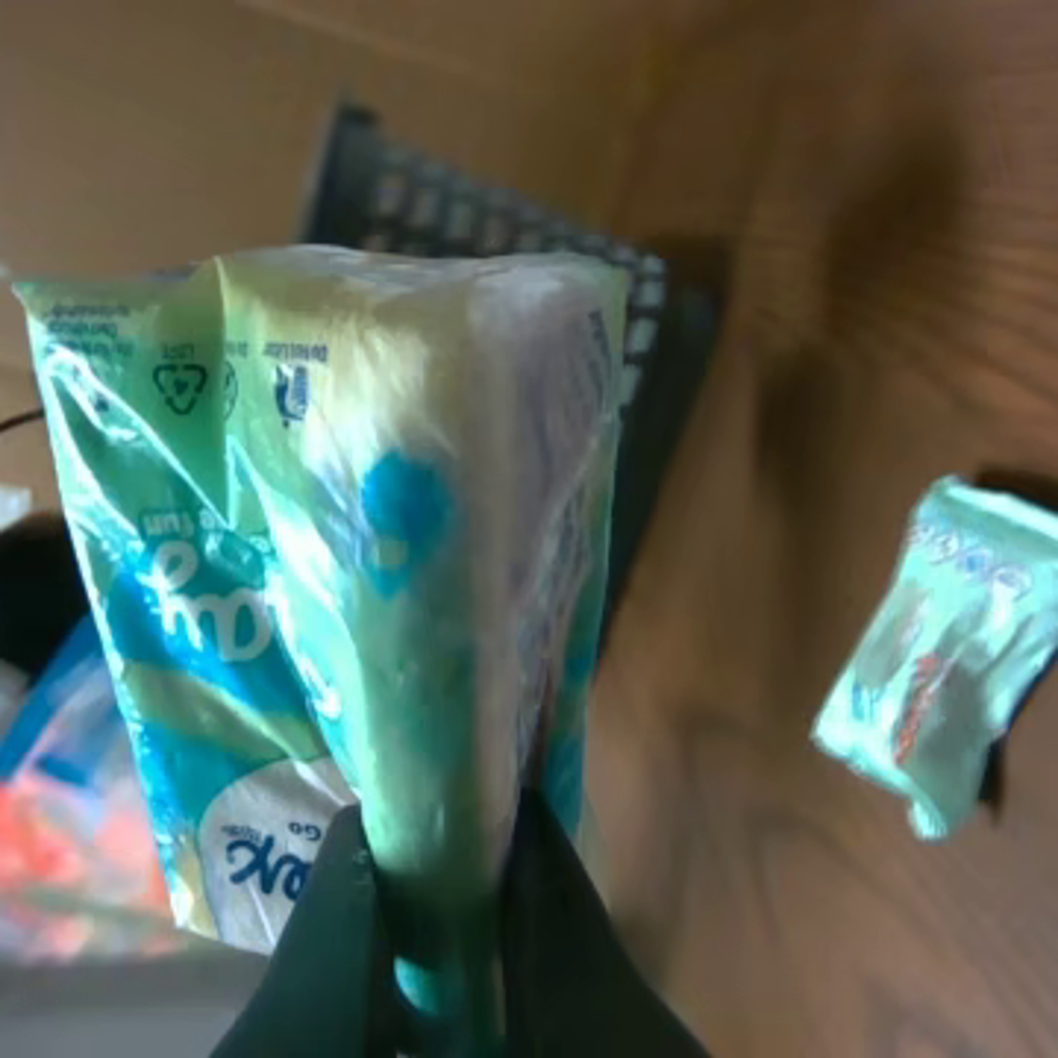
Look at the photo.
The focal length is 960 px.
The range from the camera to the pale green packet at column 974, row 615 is 32.8 cm.
